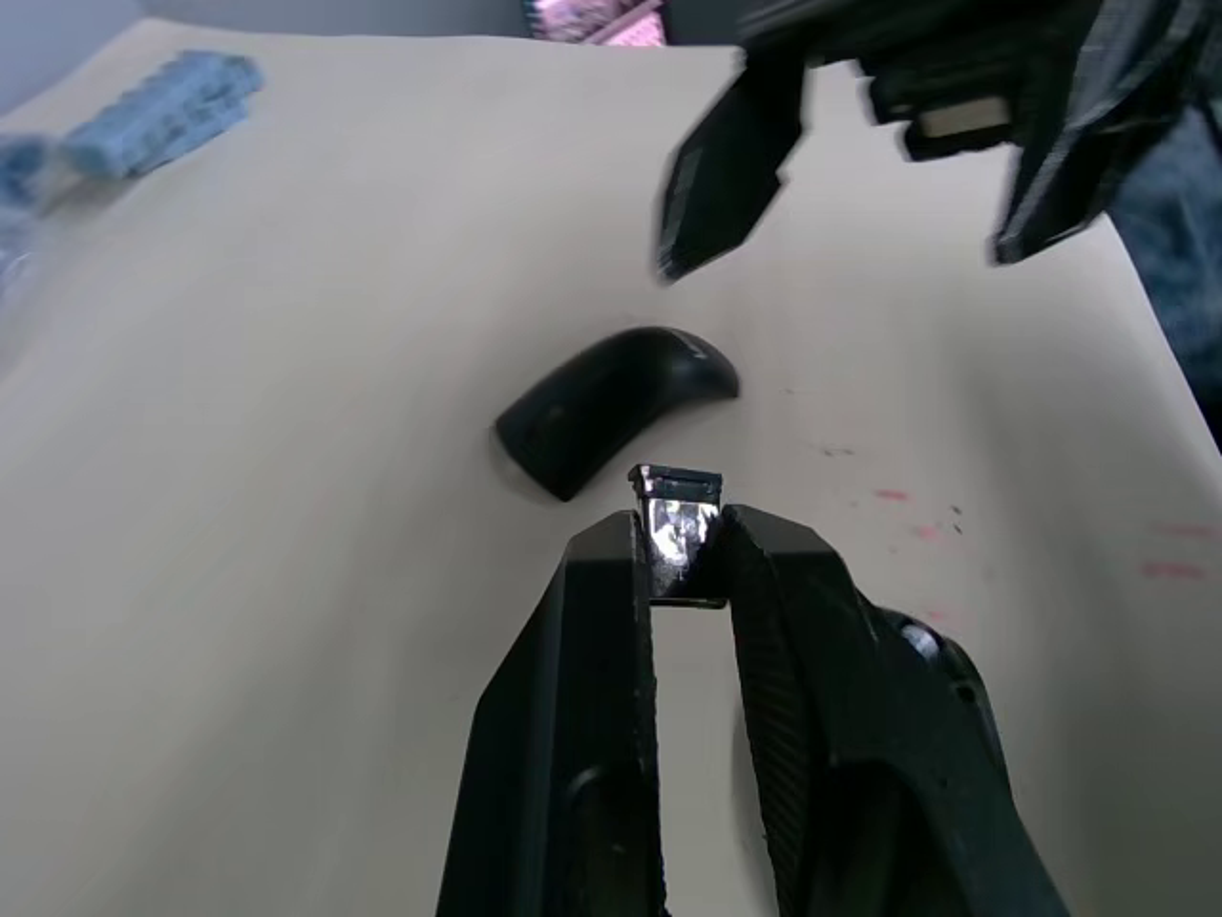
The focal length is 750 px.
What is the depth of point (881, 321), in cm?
36.9
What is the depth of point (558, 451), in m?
0.305
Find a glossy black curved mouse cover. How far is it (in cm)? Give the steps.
Pixel: (562, 430)
Edge pixels: (517, 461), (707, 344)
Size in the image = sqrt((707 - 517)^2 + (461 - 344)^2) = 223 px
Actual size: about 9.7 cm
Distance = focal length * actual size / size in the image = 750 * 9.7 / 223 = 32.6 cm
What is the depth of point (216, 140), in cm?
55.6
